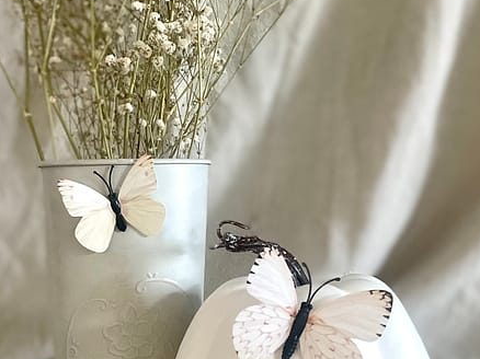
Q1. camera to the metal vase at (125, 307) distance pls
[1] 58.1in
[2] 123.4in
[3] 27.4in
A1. [3] 27.4in

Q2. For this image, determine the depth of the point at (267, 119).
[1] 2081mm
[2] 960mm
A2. [2] 960mm

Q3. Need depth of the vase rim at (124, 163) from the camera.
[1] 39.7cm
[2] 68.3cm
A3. [2] 68.3cm

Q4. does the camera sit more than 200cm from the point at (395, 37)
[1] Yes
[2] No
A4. [2] No

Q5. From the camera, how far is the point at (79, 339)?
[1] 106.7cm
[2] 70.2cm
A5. [2] 70.2cm

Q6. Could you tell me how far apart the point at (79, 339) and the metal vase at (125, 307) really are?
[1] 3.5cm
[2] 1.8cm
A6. [1] 3.5cm

